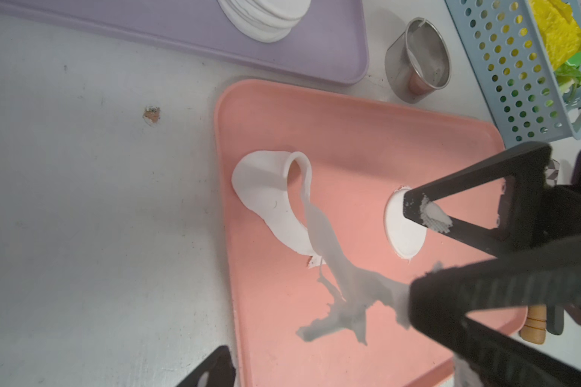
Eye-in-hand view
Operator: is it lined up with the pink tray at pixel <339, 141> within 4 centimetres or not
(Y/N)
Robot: Y.
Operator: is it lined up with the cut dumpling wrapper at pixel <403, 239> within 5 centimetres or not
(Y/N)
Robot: N.
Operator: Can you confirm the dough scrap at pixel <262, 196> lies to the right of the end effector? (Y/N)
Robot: N.
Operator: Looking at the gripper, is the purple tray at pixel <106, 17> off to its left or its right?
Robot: left
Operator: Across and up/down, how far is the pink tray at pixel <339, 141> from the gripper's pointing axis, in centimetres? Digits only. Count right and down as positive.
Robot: [1.5, -2.5]
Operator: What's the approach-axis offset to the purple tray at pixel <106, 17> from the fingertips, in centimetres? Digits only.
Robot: 14.0
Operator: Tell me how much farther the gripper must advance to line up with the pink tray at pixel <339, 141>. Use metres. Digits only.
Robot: 0.187
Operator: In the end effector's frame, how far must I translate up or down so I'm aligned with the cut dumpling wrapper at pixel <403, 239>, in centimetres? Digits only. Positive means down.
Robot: 6.8
